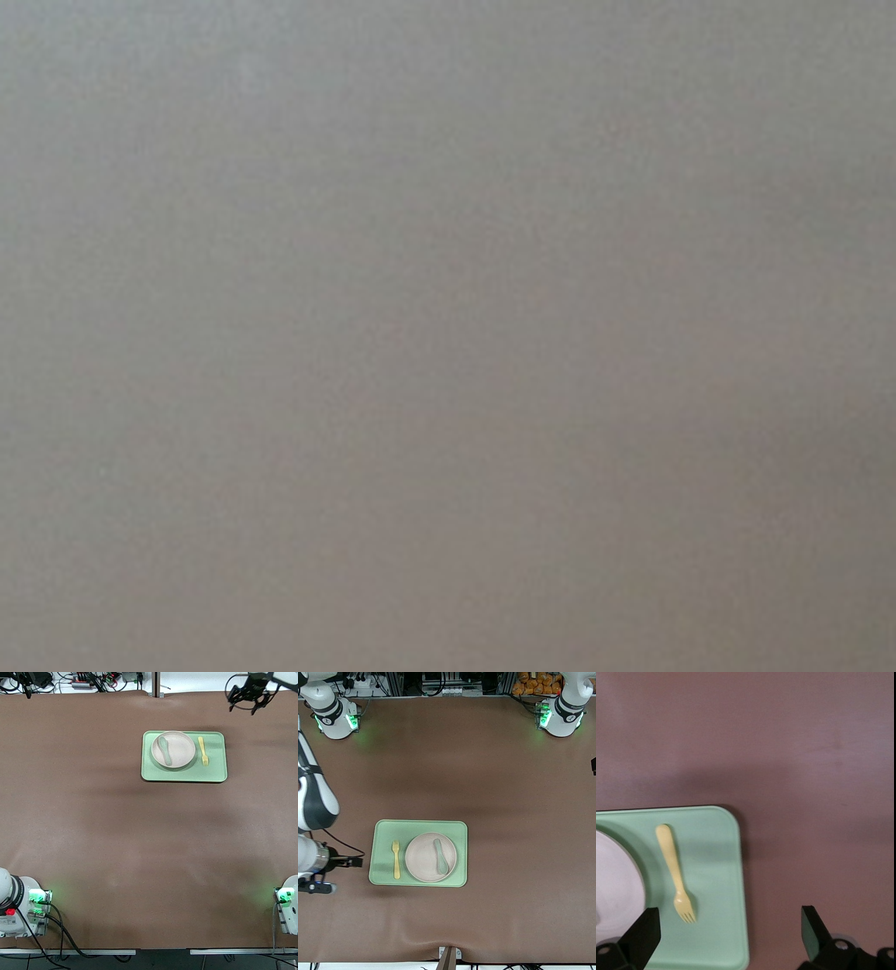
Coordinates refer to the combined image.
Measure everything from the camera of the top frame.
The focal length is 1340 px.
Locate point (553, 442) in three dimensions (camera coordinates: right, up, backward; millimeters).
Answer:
(47, -48, -589)

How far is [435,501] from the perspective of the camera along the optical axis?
0.602 meters

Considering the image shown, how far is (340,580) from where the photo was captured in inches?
24.24

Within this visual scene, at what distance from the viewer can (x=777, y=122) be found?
550 millimetres

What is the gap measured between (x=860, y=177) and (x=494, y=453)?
194mm

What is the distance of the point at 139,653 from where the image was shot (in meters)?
0.637

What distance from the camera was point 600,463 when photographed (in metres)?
0.588

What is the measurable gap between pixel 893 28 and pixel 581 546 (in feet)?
0.831

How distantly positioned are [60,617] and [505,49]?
0.336 m

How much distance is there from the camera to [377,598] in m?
0.615

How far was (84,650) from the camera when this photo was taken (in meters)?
0.640

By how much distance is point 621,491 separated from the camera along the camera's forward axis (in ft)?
1.935

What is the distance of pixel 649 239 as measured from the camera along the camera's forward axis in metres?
0.566

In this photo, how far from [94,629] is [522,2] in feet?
1.143

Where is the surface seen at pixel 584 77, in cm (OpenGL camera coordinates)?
(5.6, 10.3, -55.6)

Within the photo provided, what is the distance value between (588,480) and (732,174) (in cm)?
14.6

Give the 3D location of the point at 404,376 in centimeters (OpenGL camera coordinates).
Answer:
(-1.8, -1.9, -59.2)

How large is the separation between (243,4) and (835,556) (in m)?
0.345
